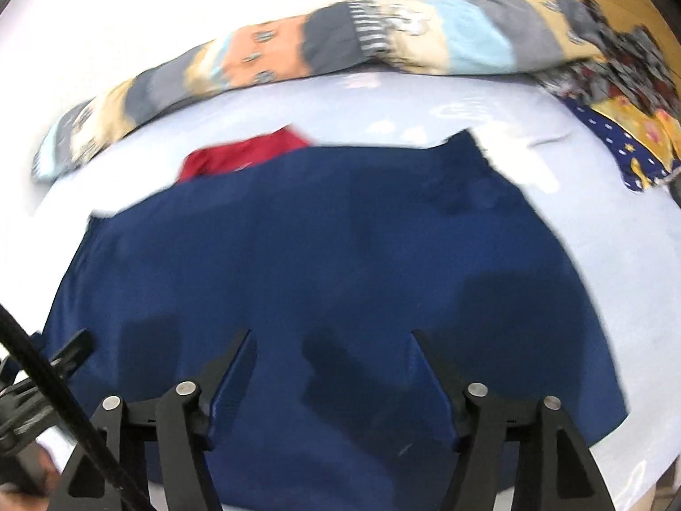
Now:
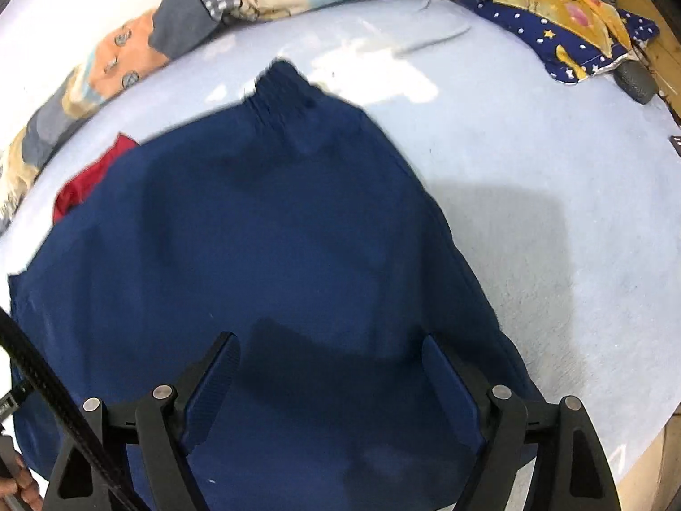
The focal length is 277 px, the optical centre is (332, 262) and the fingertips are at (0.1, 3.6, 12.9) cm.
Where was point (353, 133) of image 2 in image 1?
[511, 204]
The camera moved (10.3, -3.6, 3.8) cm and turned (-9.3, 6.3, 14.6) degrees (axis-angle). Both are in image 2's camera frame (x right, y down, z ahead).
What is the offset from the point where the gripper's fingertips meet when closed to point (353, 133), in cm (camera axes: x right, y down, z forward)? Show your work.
Same point in image 1: (511, 204)
Lens distortion: too large to triangulate
Estimated depth ≈ 15.8 cm
Right of the camera ≈ 1.3 cm
Down from the camera ≈ -8.0 cm
From the fingertips = (right, down, depth) − fingertips = (1.3, -8.0, 15.8) − (0.1, 3.6, 12.9) = (1.2, -11.6, 2.9) cm
Between the fingers? no
